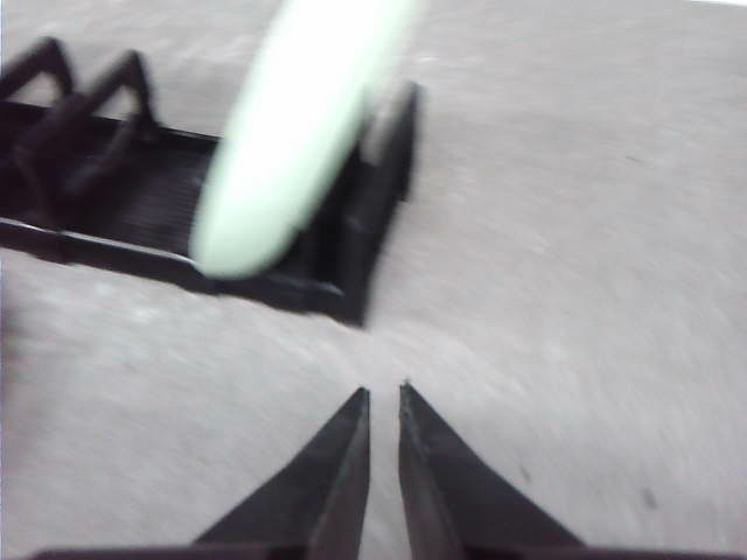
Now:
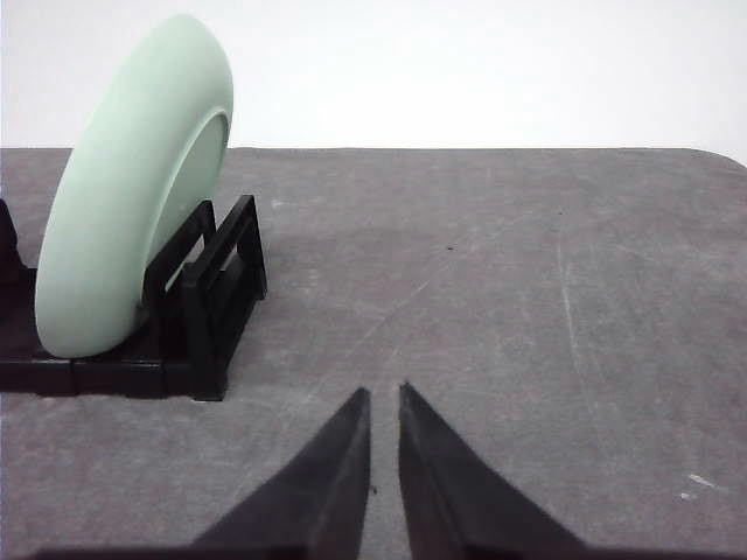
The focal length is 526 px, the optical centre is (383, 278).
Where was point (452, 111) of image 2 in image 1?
out of view
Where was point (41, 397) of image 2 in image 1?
[183, 291]
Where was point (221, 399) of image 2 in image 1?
[362, 327]
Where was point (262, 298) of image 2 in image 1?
[404, 199]
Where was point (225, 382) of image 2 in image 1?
[366, 305]
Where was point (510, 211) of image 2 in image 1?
[716, 110]
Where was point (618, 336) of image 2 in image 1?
out of view
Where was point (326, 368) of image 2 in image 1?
[475, 308]
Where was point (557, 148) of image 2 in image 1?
out of view
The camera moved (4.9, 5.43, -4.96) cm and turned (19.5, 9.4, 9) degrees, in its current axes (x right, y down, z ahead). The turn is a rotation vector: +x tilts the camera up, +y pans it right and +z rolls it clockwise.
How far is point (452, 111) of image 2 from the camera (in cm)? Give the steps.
Same point in image 1: out of view, so can't triangulate
Depth by eye ≈ 67.8 cm
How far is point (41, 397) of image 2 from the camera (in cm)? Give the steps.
Same point in image 1: (183, 291)
Lens distortion: small
With the camera's turn undone = (183, 291) rotated by (-19.5, -9.4, -9) degrees = (74, 534)
Shift in y = 534 - 397 = 137 px
Pixels from centre = 534 - 278 = 256 px
Depth = (focal length × move down - pixels from centre × move ahead) / shift = (526 × 5.43 - 256 × (-4.96)) / 137 = (2856.18 - (-1269.76)) / 137 = 4125.94 / 137 = 30.1 cm
